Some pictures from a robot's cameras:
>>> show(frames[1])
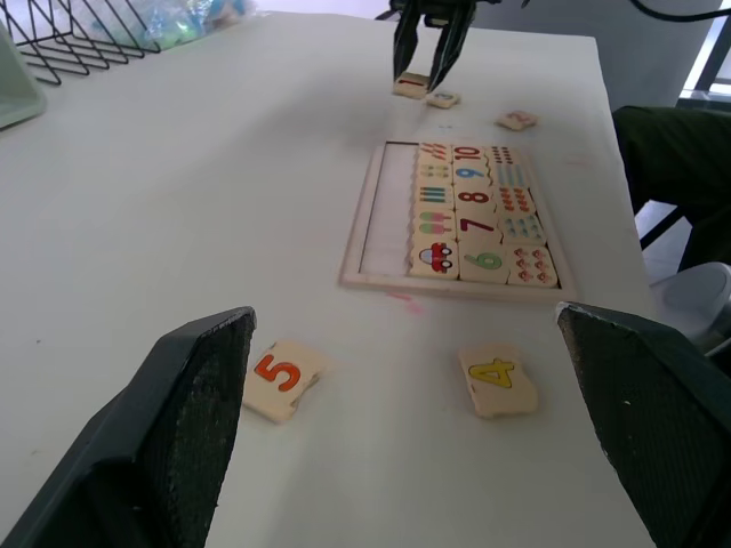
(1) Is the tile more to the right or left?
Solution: right
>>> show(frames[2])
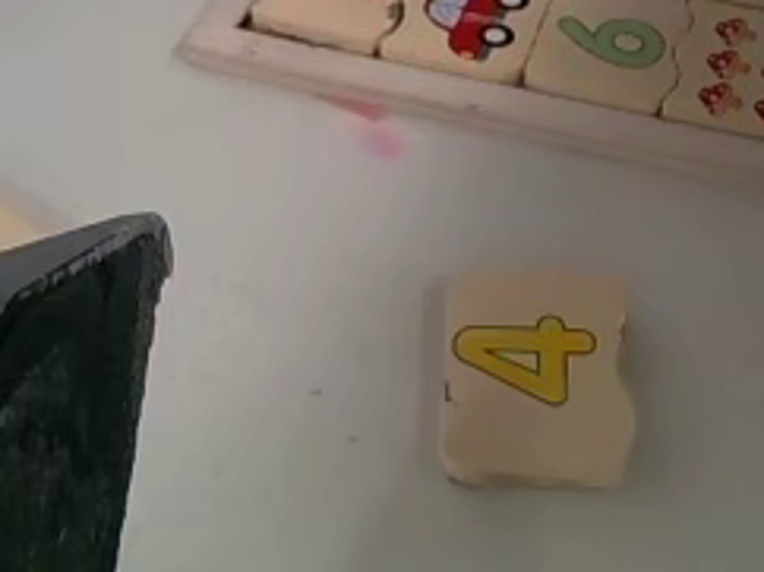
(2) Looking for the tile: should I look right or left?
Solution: right
